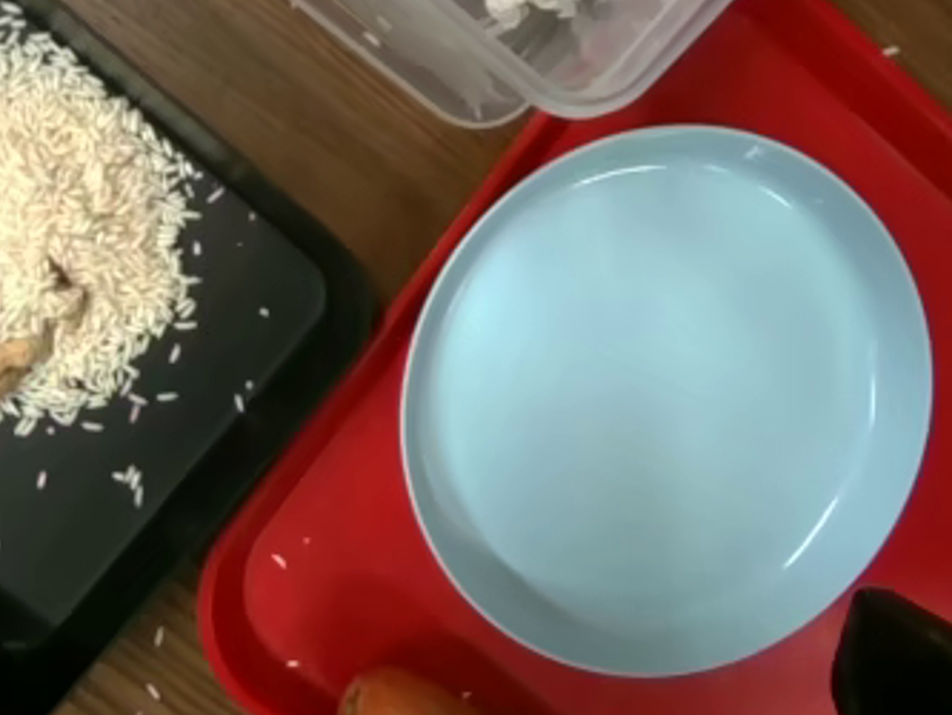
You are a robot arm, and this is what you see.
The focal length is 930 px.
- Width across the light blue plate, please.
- 7.2 in
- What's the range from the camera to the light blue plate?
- 12.8 in
